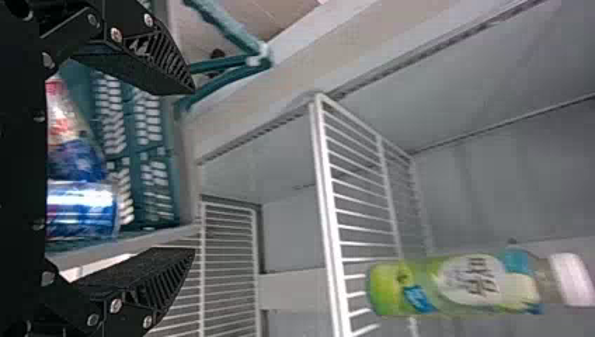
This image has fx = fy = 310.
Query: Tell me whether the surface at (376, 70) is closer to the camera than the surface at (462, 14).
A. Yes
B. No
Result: B.
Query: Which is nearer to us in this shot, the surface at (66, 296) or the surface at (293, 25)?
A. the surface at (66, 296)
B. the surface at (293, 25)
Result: A.
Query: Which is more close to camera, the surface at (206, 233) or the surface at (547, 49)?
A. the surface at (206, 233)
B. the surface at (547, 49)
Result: B.
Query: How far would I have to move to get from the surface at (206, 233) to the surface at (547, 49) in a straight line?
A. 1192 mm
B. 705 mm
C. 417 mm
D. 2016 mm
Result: B.
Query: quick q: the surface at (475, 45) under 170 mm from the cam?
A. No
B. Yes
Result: A.
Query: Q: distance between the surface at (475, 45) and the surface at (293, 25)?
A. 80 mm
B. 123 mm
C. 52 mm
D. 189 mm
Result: D.
